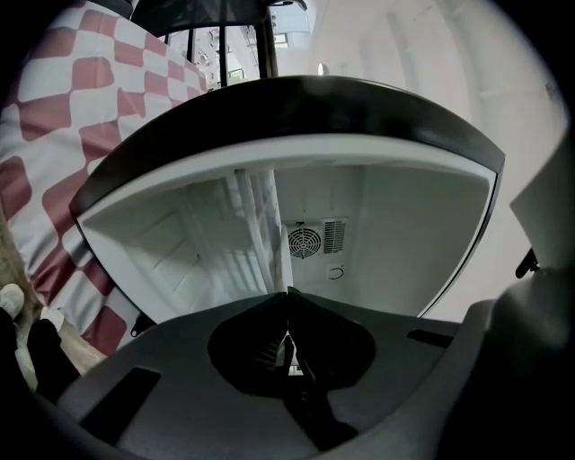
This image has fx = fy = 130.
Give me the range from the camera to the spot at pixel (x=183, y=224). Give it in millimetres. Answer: approx. 251 mm
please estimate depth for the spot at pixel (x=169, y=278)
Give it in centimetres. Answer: approx. 19.4 cm
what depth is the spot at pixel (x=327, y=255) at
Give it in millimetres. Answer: approx. 326 mm
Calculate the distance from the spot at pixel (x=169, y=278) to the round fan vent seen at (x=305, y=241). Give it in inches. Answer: approx. 11.1 in
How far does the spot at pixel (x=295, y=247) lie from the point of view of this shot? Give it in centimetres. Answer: approx. 30.1 cm
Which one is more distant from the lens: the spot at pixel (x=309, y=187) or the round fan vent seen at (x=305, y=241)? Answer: the round fan vent seen at (x=305, y=241)
